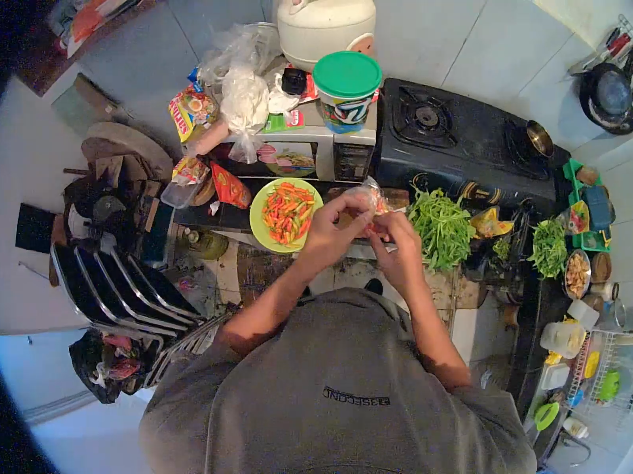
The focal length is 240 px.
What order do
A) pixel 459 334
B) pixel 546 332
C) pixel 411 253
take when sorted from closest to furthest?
1. pixel 411 253
2. pixel 546 332
3. pixel 459 334

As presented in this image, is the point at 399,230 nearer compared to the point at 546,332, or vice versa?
the point at 399,230

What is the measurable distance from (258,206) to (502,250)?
0.799 meters

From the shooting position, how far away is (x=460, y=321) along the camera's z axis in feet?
4.439

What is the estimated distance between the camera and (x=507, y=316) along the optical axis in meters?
1.194

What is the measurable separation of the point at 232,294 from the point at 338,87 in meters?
1.495

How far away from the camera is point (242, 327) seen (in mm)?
394

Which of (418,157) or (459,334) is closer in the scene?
(418,157)

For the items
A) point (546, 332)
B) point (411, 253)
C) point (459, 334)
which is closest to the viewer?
point (411, 253)

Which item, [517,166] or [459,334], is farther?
[459,334]

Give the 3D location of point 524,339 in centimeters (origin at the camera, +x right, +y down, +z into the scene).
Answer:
(132.6, 69.3, 104.4)

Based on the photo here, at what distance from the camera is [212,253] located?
1489 millimetres

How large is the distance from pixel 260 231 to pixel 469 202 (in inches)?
25.57

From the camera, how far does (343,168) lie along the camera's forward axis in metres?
0.625

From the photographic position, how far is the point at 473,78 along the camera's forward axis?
0.606 meters

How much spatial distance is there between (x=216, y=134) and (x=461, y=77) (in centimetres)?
82.5

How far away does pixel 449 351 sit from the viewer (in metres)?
0.355

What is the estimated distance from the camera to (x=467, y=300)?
4.407 ft

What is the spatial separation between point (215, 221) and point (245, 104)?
3.832ft

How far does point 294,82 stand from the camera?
47.3 centimetres

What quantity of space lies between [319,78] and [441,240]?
1.602 feet

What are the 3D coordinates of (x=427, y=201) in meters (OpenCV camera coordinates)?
(0.302, -0.099, 0.614)

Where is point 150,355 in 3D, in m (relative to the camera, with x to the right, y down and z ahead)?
(-0.667, 0.453, 0.704)
